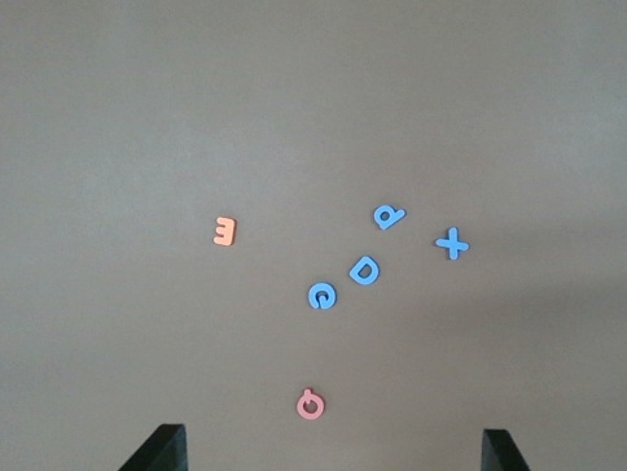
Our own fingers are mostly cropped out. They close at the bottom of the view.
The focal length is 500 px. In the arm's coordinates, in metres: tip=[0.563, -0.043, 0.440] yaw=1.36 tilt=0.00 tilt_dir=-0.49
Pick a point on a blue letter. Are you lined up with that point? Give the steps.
Blue letter: pixel (367, 262)
Going straight down, the gripper lands at: (358, 281)
Gap right in the image: about 0.010 m
Gap up in the image: about 0.022 m
Image right, in the arm's axes = (cos(yaw), sin(yaw)) = (cos(1.36), sin(1.36)) = (0.209, 0.978)
Image up, in the arm's axes = (-sin(yaw), cos(yaw)) = (-0.978, 0.209)
Move = gap right * image right + gap up * image up = 0.010 * (0.209, 0.978) + 0.022 * (-0.978, 0.209) = (-0.019, 0.014) m
Target = tip + move = (0.563, -0.043) + (-0.019, 0.014) = (0.544, -0.029) m
Distance to move = sqrt((-0.019)^2 + 0.014^2) = 0.024 m
Lined up (within 0.02 m)? 0.024 >= 0.02, so no
